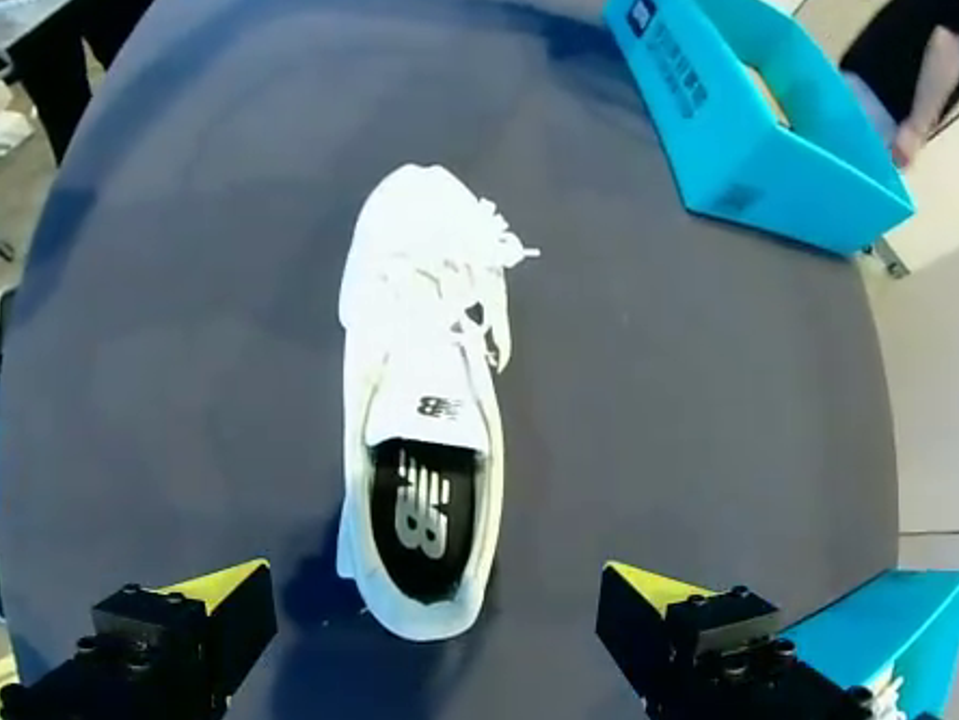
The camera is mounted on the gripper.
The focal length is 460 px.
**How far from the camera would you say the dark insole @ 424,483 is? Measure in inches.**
8

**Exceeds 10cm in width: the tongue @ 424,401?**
no

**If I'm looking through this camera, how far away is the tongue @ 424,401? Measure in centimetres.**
19

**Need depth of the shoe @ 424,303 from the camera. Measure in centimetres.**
22

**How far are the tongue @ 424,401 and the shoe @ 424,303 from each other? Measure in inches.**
2

